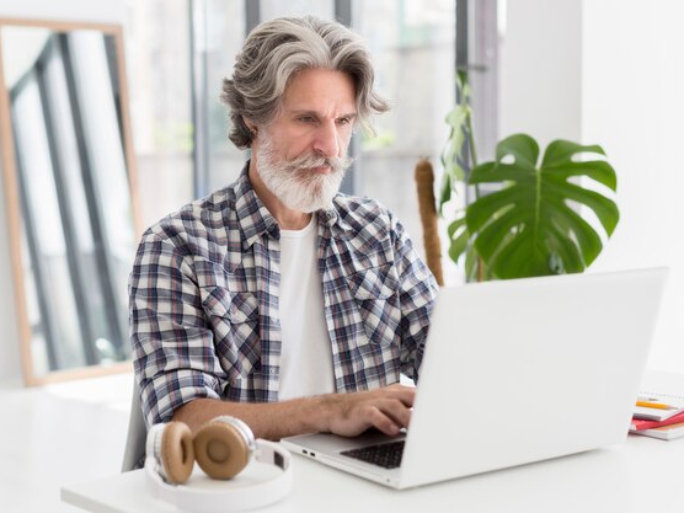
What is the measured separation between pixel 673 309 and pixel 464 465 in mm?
2318

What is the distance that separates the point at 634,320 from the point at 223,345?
727 millimetres

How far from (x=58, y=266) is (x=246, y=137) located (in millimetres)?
3133

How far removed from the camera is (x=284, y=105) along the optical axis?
2.06 meters

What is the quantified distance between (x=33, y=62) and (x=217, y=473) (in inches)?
163

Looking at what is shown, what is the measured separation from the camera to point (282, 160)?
205cm

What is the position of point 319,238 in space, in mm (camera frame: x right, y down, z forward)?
(-44, -36, 2110)

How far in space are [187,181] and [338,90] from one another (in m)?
4.45

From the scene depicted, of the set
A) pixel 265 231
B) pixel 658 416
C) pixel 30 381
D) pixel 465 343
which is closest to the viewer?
pixel 465 343

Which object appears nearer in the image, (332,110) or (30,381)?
(332,110)

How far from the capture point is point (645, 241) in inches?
138

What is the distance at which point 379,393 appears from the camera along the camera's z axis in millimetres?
1605

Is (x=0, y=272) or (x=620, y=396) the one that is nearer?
(x=620, y=396)

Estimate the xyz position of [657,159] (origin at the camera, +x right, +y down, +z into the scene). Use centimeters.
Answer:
(101, -31, 349)

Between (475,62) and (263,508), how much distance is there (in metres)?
3.60

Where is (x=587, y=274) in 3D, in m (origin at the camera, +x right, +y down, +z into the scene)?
(0.32, 0.02, 1.40)

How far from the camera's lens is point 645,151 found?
348cm

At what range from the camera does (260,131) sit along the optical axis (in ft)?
7.00

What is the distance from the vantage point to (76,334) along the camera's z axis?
519 cm

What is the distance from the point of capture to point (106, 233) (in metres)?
5.29

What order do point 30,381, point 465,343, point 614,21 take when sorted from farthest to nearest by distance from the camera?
point 30,381 > point 614,21 > point 465,343

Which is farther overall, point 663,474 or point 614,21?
point 614,21

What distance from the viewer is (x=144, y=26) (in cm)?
625
